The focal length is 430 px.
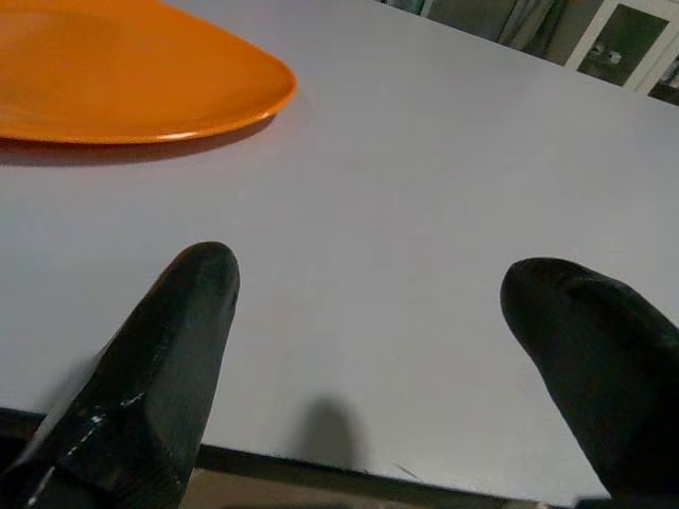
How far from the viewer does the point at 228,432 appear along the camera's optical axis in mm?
118

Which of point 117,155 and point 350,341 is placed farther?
point 117,155

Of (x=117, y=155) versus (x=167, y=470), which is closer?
(x=167, y=470)

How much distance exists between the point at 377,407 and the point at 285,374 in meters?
0.030

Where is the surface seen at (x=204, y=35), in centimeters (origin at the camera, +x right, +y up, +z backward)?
(-9.7, 15.5, -30.9)

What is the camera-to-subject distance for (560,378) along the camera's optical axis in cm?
8.2

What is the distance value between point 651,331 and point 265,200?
0.524 ft

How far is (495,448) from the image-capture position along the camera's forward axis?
0.135 meters

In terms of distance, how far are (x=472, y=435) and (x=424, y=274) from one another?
0.236 ft

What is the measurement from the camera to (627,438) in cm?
6.8

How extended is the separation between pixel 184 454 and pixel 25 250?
0.366ft

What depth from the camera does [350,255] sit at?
187 millimetres

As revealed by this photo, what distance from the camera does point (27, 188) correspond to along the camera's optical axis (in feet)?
0.537

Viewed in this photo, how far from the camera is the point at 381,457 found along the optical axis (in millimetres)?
124

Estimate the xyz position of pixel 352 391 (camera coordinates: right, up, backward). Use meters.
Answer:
(0.005, -0.045, -0.137)

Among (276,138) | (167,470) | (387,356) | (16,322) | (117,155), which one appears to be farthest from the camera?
(276,138)

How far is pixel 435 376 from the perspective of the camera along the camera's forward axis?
150 mm

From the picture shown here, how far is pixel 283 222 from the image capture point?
19.2cm

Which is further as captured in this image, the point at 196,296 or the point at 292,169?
the point at 292,169

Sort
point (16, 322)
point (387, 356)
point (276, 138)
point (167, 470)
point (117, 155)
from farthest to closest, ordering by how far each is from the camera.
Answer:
point (276, 138) → point (117, 155) → point (387, 356) → point (16, 322) → point (167, 470)

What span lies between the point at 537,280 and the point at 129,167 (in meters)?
0.172

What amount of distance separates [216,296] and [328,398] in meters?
0.065

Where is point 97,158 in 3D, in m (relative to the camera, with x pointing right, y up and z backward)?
(-0.105, 0.040, -0.188)
